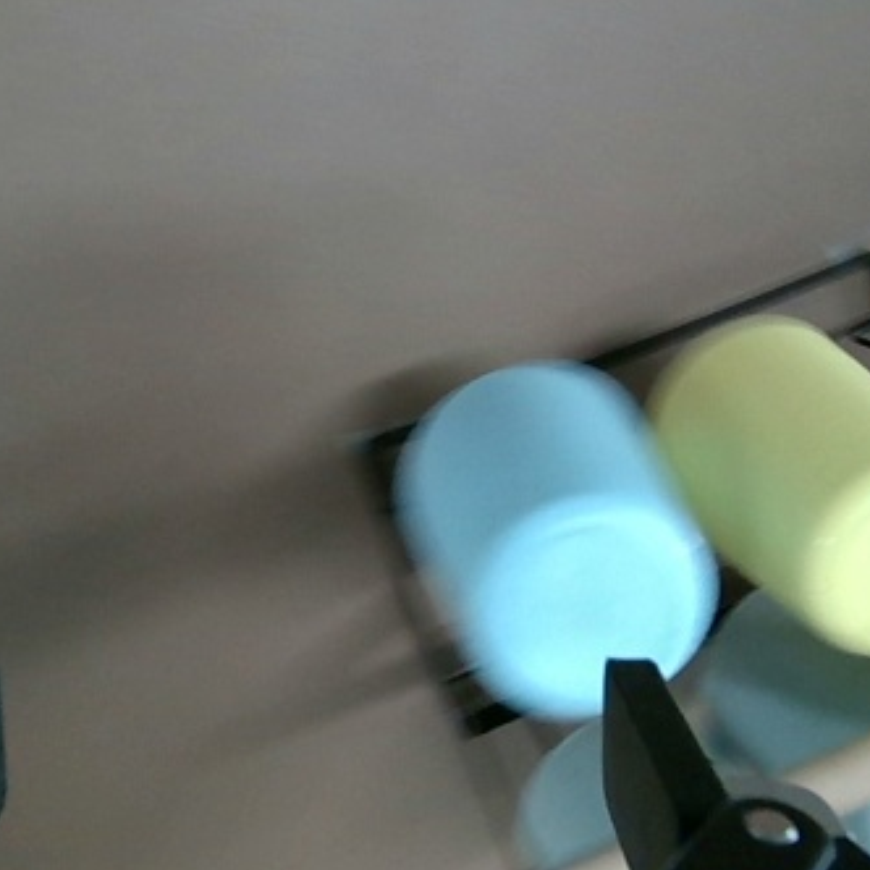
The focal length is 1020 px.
What is the projected distance from the fingertips to the blue cup seen at (554, 535) along the approach direction?
[A] 177mm [B] 96mm [C] 327mm [D] 604mm
[B]
Which way and how far, horizontally and vertically, to line the fingers up with the yellow cup seen at (834, 486)?
[A] right 127mm, up 6mm [B] left 127mm, up 6mm
[A]
Measured only along the gripper's pointing direction, how far away from the fingertips is the yellow cup seen at (834, 486)?
[A] 182mm [B] 93mm [C] 24mm [D] 48mm
[B]
What side-to-side motion aligns the claw with the blue cup seen at (554, 535)?
[A] right 57mm [B] left 57mm
[A]
